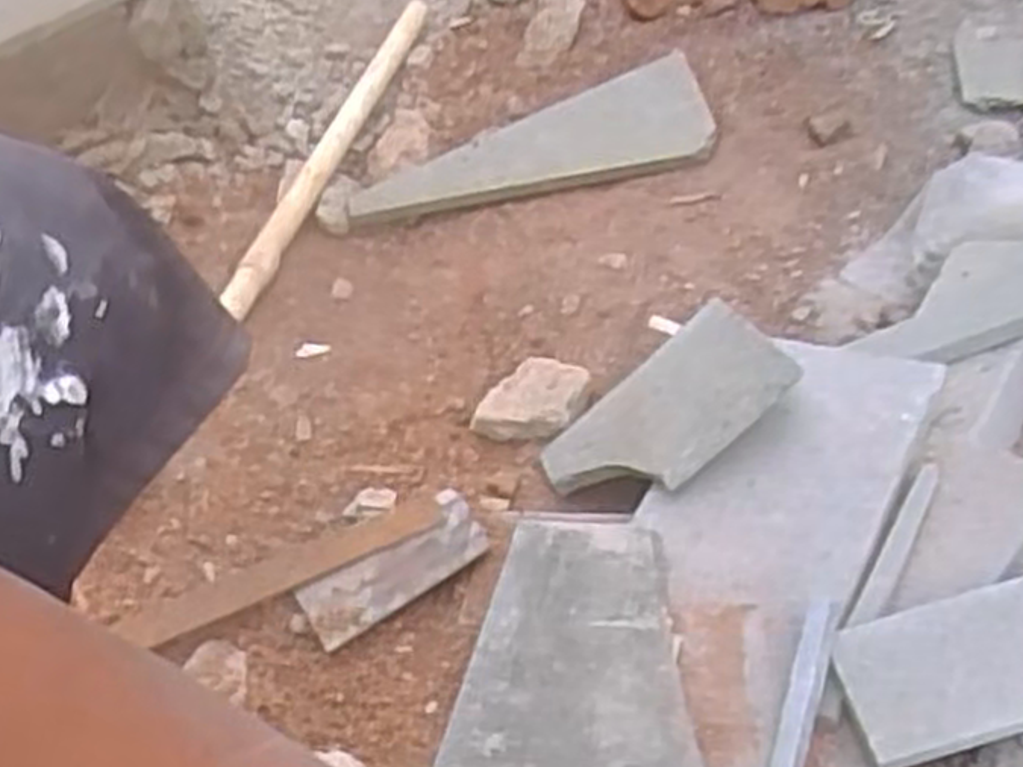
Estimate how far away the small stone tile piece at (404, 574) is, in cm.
68.0
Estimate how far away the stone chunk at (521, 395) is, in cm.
77.3
